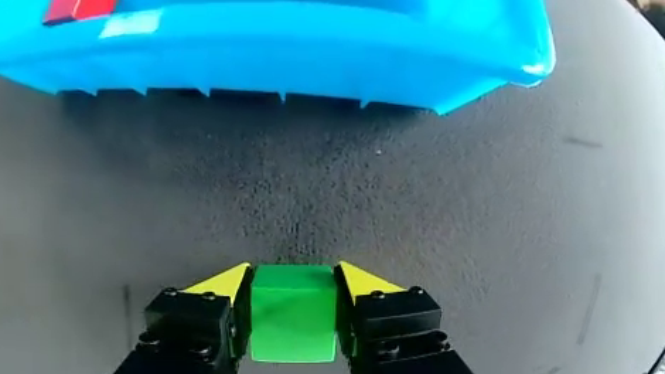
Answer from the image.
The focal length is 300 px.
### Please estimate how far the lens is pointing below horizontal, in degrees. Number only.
86

